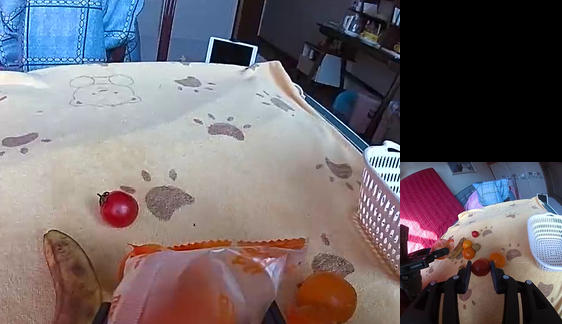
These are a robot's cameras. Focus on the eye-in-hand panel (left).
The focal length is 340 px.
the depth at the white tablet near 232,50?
149.8 cm, roughly.
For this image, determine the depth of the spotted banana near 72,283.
Approximately 17.9 cm.
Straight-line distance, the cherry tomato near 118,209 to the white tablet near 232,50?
Around 138.7 cm.
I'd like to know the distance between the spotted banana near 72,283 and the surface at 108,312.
Close to 9.2 cm.
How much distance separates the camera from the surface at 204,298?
Maybe 9.9 cm.
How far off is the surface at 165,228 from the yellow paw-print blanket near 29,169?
Straight line: 14.0 cm.
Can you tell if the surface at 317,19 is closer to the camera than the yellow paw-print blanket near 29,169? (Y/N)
N.
